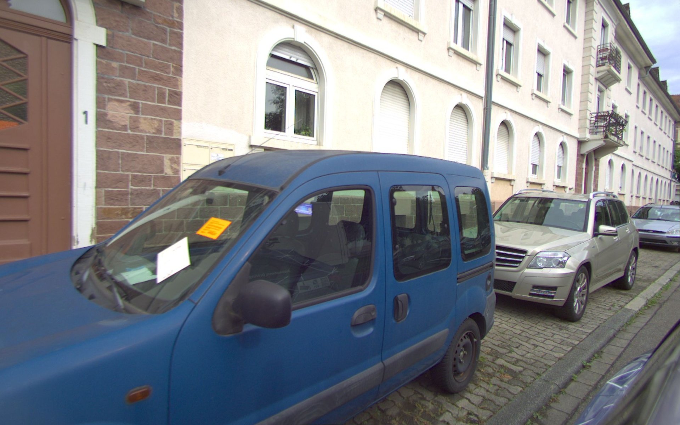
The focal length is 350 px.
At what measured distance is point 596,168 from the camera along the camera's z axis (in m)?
17.3

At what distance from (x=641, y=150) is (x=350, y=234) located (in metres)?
31.4

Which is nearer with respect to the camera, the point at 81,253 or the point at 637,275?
the point at 81,253

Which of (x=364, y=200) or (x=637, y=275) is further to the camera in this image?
(x=637, y=275)

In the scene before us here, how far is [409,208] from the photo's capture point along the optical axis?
2.40 m

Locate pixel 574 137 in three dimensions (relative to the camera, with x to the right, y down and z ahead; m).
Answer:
(10.35, -2.93, 15.22)

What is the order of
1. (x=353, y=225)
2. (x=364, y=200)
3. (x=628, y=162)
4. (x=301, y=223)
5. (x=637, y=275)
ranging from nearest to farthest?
(x=364, y=200) < (x=301, y=223) < (x=353, y=225) < (x=637, y=275) < (x=628, y=162)

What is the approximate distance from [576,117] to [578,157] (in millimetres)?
1682

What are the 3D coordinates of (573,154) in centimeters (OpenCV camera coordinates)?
(1032, -225, 1523)

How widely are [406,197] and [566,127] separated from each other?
15.3 m

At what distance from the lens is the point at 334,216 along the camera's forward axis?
2015 millimetres

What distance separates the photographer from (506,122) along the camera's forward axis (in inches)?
444

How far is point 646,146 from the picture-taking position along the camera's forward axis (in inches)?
1045

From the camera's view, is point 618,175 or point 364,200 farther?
point 618,175

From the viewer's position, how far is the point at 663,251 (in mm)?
10973

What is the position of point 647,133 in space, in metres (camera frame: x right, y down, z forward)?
(23.55, -5.42, 26.50)

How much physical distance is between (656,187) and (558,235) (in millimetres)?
35282

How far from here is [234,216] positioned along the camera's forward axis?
1.61 metres

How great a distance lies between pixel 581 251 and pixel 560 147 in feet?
40.2

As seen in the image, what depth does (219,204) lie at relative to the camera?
5.65ft

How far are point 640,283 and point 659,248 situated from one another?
6.95 meters

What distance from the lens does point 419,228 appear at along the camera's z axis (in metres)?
2.75

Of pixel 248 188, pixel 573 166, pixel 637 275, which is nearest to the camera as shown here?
pixel 248 188
